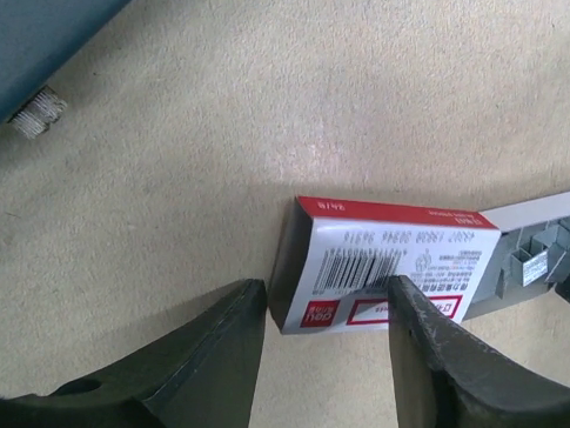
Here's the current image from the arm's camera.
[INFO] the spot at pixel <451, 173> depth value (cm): 16.6
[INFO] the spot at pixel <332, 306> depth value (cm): 14.6
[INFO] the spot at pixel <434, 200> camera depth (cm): 16.7
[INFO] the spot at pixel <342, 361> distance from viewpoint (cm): 17.7
